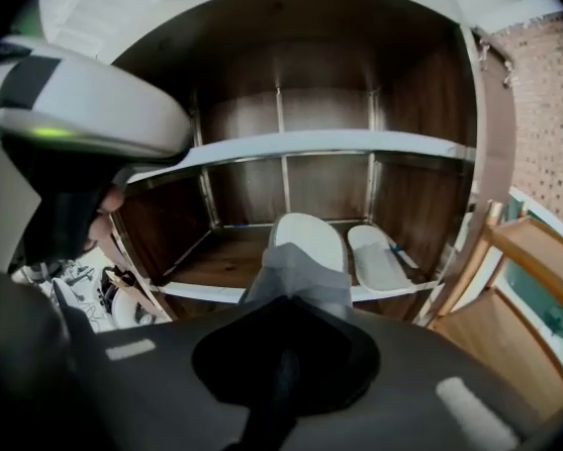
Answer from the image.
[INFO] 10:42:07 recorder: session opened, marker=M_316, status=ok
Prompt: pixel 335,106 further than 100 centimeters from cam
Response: no

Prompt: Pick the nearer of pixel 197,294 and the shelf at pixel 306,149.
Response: shelf at pixel 306,149

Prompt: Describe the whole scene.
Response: The view looks into an open, dark brown cabinet with white-edged shelves, where two pale flat items that look like slippers sit on the lower level. A black and grey gripper fills the foreground, and a blurry white and black device with a green light is at the upper left. A light wooden piece of furniture stands on the right, in front of a brick wall.

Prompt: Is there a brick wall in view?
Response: Yes, part of a brick wall can be seen at the upper right.

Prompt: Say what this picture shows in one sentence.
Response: A gripper is reaching toward a dark wooden cabinet that holds a pair of pale, slipper-like items.

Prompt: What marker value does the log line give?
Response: The marker value is M_316.

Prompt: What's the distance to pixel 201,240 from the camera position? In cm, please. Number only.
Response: 58.9

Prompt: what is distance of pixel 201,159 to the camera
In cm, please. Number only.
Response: 20.0

